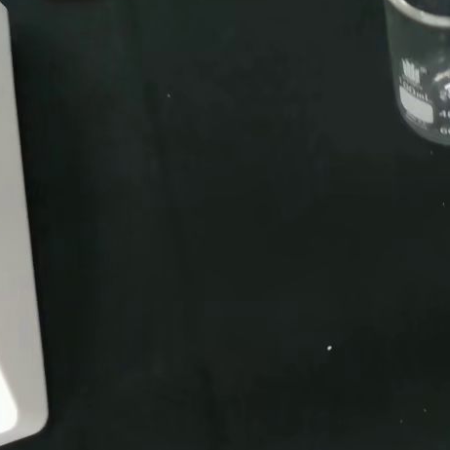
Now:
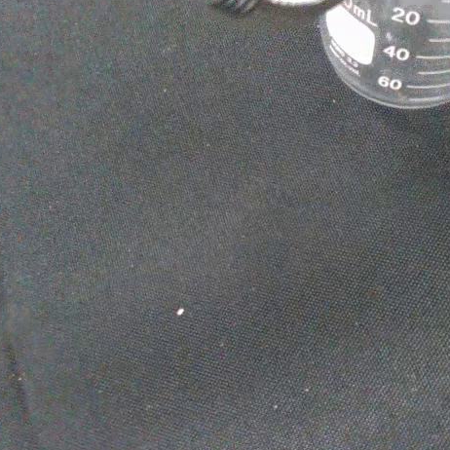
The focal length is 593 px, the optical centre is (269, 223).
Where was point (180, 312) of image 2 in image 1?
[329, 348]
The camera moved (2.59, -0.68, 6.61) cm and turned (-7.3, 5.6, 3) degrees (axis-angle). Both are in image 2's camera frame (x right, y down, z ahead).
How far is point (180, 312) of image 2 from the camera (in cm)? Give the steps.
Match in image 1: (329, 348)
Lens distortion: small
With the camera's turn undone = (329, 348) rotated by (7.3, -5.6, -3) degrees = (275, 269)
Shift in x = 275 − 180 = 95 px
Pixels from centre = 275 − 269 = 6 px
Depth = (focal length × move right − pixels from centre × move ahead) / shift = (593 × 2.59 − 6 × 6.61) / 95 = (1535.87 − 39.66) / 95 = 1496.21 / 95 = 15.7 cm
